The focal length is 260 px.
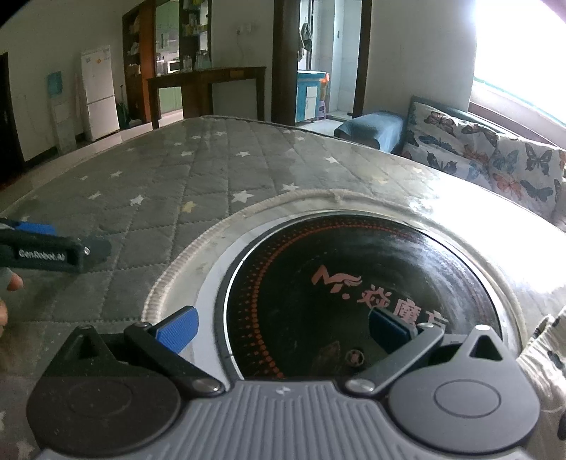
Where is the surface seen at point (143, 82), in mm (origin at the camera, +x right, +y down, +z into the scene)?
(-2201, -2534, 3114)

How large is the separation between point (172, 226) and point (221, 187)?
0.294ft

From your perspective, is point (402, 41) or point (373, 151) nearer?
point (373, 151)

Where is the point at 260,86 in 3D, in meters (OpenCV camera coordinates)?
(-0.213, -1.453, 2.096)

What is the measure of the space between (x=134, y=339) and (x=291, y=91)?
2607mm

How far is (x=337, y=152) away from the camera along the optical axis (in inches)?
16.54

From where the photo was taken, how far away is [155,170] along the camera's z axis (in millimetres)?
357

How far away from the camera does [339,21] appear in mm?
2886

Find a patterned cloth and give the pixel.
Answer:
(545,357)

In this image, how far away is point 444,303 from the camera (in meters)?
0.183

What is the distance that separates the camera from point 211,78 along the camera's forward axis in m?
1.655

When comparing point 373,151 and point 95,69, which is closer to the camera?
point 373,151

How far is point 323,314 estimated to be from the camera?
17.9cm

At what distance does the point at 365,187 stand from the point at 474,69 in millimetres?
1790

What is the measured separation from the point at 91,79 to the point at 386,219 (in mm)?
4230

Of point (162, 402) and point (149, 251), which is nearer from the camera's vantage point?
point (162, 402)

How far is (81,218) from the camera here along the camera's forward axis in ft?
0.846

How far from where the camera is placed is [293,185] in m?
0.320
